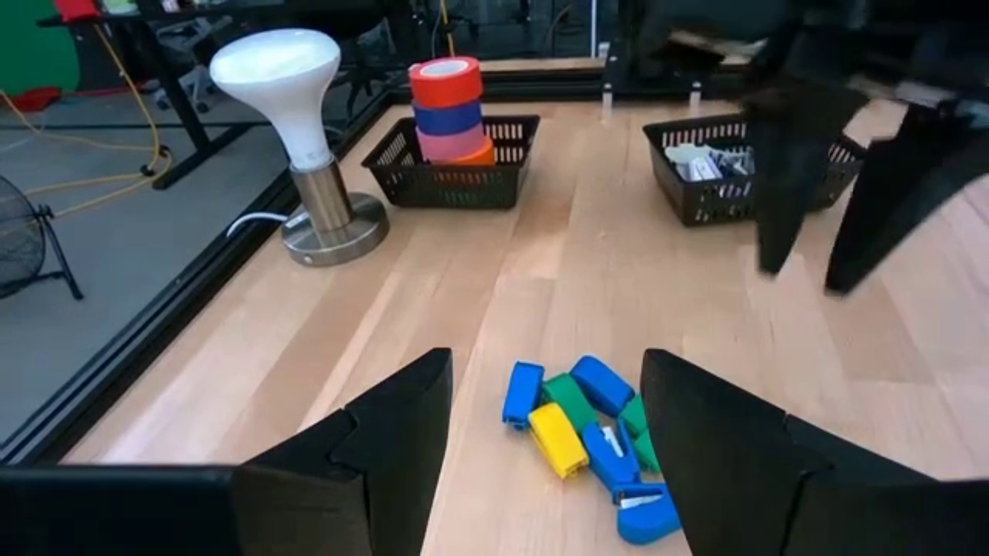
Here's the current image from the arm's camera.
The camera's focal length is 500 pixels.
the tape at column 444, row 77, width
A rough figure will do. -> approx. 6 centimetres
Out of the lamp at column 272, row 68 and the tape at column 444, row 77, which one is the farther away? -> the tape
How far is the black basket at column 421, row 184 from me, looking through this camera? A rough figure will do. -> approx. 48 centimetres
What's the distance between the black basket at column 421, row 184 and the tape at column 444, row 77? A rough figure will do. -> approx. 10 centimetres
